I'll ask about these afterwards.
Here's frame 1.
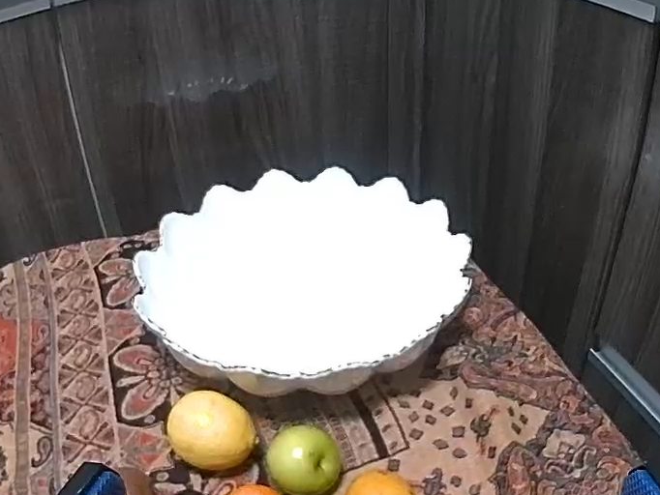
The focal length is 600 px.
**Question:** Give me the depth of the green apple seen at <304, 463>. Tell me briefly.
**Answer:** It's about 36.9 cm away.

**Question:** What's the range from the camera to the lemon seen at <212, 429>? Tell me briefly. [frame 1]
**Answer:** Approximately 38.1 cm.

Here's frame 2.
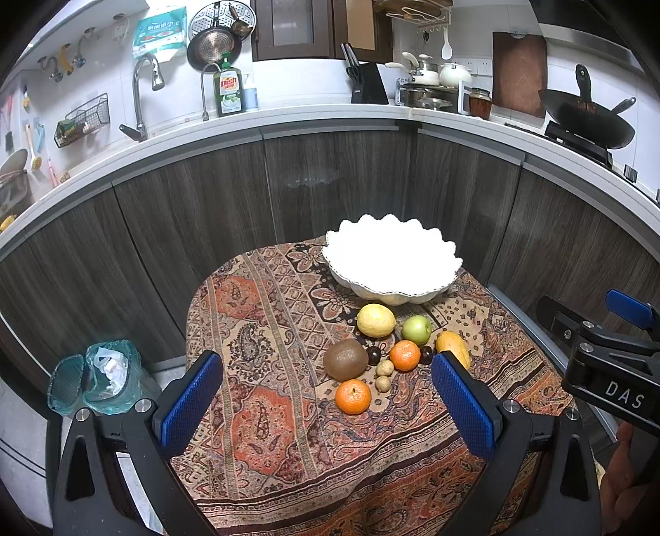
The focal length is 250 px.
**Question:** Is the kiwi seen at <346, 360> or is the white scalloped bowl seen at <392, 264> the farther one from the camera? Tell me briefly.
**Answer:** That's the white scalloped bowl.

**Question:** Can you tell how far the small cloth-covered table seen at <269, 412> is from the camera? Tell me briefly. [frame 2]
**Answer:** About 31.3 cm.

